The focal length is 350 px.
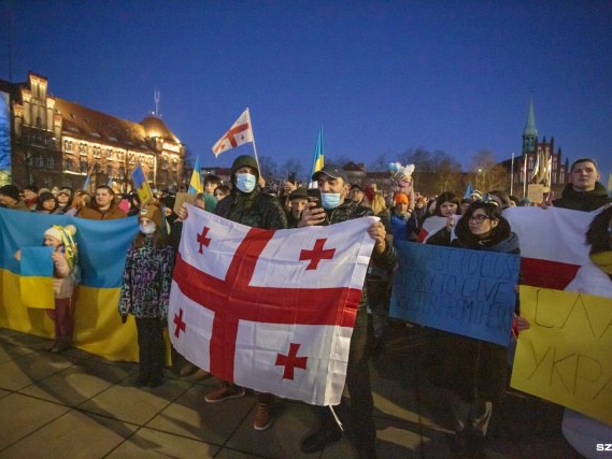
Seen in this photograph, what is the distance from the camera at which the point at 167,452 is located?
257 centimetres

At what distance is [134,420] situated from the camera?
2937mm

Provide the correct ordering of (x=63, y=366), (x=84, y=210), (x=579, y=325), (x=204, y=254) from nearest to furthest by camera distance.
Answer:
1. (x=579, y=325)
2. (x=204, y=254)
3. (x=63, y=366)
4. (x=84, y=210)

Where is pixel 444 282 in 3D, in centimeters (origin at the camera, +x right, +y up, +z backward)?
(109, -41, -268)

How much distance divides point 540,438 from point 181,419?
2983mm

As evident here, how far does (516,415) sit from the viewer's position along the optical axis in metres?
3.09

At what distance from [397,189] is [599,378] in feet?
17.2

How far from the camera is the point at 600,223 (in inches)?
74.8

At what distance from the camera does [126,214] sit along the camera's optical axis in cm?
477

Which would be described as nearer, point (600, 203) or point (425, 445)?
point (425, 445)

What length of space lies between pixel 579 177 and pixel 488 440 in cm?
258

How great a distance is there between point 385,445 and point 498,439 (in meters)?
0.95

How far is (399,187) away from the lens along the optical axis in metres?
6.82

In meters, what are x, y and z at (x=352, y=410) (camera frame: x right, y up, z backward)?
(0.33, -1.28, -2.44)

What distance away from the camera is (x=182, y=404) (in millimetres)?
3199

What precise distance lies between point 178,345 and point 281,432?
1132 millimetres

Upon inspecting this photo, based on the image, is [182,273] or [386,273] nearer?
[182,273]

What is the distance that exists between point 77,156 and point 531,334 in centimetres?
7358

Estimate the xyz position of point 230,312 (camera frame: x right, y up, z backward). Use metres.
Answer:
(-0.57, -0.64, -2.68)

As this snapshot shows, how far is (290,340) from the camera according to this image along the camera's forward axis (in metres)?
2.39

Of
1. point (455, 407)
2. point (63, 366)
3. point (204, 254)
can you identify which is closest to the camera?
point (455, 407)

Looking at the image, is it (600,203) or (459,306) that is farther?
(600,203)

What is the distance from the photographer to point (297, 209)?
3944 millimetres
